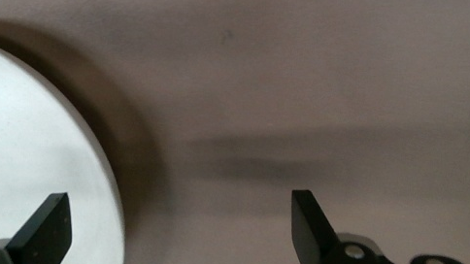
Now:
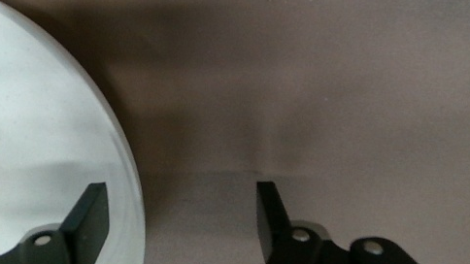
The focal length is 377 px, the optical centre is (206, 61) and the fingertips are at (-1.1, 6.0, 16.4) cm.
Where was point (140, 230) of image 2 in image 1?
[121, 233]
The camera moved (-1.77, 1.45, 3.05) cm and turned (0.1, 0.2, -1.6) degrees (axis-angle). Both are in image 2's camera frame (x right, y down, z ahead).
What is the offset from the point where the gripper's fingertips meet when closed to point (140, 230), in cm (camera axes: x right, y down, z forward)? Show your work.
Same point in image 1: (121, 233)
Lens distortion: small
With the camera's turn undone = (121, 233) rotated by (-0.1, -0.2, 1.6) degrees = (115, 231)
Disparity in x = 115 - 140 = -25 px
Pixels from centre = 115 - 206 = -91 px
Depth = (focal length * move right - pixels from centre * move ahead) / disparity = (377 * (-1.77) - (-91) * 3.05) / (-25) = (-667.29 - (-277.55)) / (-25) = -389.74 / (-25) = 15.6 cm
Right of the camera = (x - centre x) * depth / focal length = (140 - 206) * 15.6 / 377 = -2.7 cm
Down from the camera = (y - centre y) * depth / focal length = (230 - 61) * 15.6 / 377 = 7.0 cm
From the fingertips = (right, down, depth) - fingertips = (-2.7, 7.0, 15.6) - (-1.1, 6.0, 16.4) = (-1.6, 1.0, -0.8) cm
If I closed now, would that point be between the fingertips? yes
